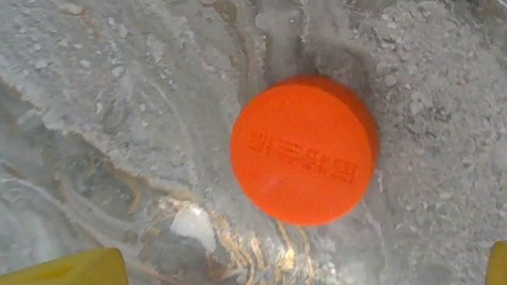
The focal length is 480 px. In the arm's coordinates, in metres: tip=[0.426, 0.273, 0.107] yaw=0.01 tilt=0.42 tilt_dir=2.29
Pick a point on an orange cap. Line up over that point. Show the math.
Orange cap: at (304, 144)
Going straight down, the gripper lands at: (362, 170)
Error right in the image ≈ -0.019 m
Error up in the image ≈ 0.008 m
Image right, in the arm's axes = (cos(yaw), sin(yaw)) = (cos(0.01), sin(0.01)) = (1.000, 0.010)
Image up, in the arm's axes = (-sin(yaw), cos(yaw)) = (-0.010, 1.000)
Move = error right × image right + error up × image up = -0.019 × (1.000, 0.010) + 0.008 × (-0.010, 1.000) = (-0.019, 0.008) m
Target = tip + move = (0.426, 0.273) + (-0.019, 0.008) = (0.407, 0.281) m
Distance to move = √((-0.019)² + 0.008²) = 0.021 m
Lined up before the move (within 0.02 m)? 0.021 ≥ 0.02, so no
